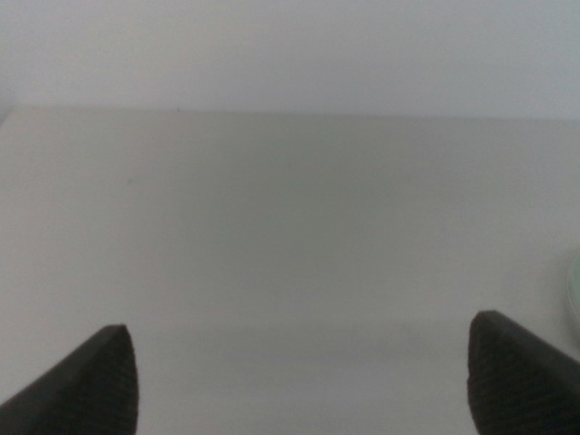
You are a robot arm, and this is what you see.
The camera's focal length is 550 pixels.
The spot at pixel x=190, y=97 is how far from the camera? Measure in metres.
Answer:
The spot at pixel x=190, y=97 sits about 0.615 metres away.
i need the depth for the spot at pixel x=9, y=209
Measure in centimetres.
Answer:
Close to 43.5 centimetres.
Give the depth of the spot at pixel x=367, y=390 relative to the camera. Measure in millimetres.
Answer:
Roughly 317 millimetres.
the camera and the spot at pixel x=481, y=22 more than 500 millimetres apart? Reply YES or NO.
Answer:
YES
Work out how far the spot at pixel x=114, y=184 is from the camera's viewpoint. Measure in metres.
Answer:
Approximately 0.482 metres.
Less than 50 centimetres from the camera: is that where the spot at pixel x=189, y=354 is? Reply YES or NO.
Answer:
YES
